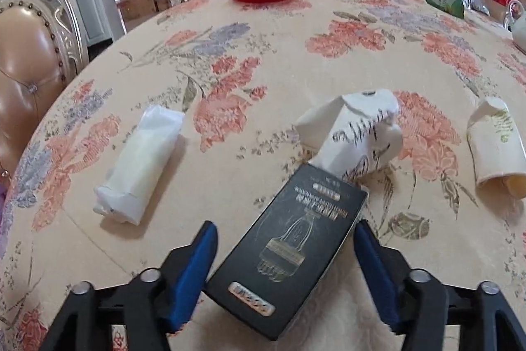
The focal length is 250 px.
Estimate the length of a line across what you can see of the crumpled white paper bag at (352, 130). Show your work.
Real size ~ 5.2 cm
Edges: (337, 97), (372, 171)
Size in the image = sqrt((372 - 337)**2 + (171 - 97)**2) = 82 px
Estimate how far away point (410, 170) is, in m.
0.181
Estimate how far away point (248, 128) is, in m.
0.209
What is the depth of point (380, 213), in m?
0.159
